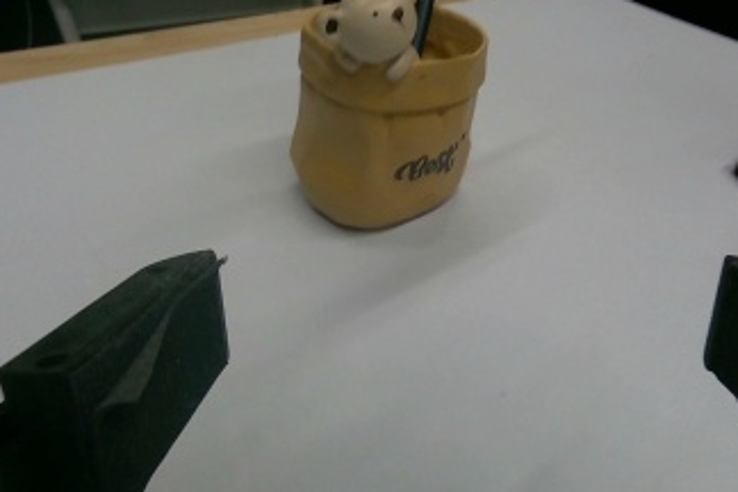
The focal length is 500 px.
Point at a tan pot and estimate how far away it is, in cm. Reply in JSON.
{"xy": [383, 133], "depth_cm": 19.1}
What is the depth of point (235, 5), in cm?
158.9
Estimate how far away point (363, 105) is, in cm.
18.3
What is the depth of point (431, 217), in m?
0.24
